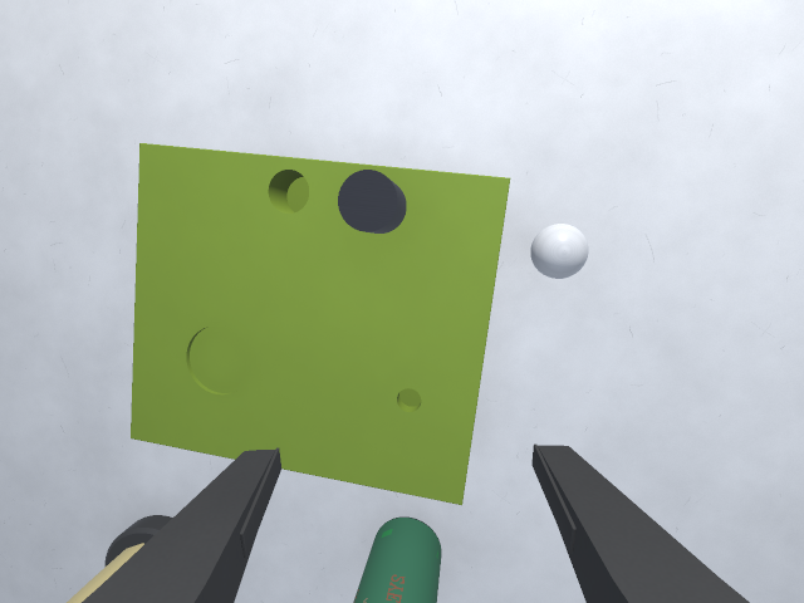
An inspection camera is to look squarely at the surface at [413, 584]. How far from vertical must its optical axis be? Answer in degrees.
90°
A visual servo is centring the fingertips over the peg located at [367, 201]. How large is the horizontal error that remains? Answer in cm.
8.5 cm
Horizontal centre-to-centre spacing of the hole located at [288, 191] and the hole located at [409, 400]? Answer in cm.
13.6 cm
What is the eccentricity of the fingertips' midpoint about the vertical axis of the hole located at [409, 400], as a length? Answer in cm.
3.4 cm
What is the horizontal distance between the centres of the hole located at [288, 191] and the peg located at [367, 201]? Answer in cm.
5.3 cm
